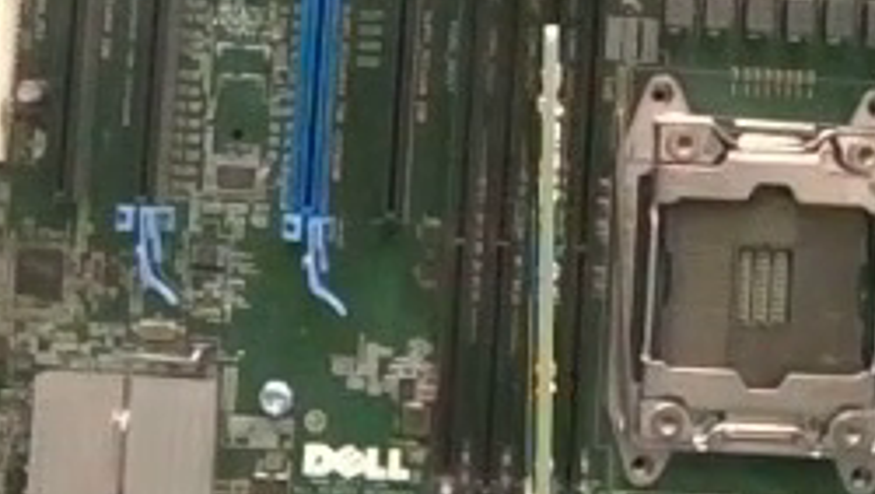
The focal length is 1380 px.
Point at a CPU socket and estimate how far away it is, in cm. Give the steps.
Location: (761, 282)
Edge pixels: (759, 453), (771, 124)
Size in pixels = sqrt((771 - 759)^2 + (453 - 124)^2) = 329 px
Actual size: about 8.3 cm
Depth = focal length * actual size / size in pixels = 1380 * 8.3 / 329 = 34.8 cm
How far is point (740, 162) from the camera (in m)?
0.346
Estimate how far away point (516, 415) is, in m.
0.346
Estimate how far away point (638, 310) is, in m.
0.349
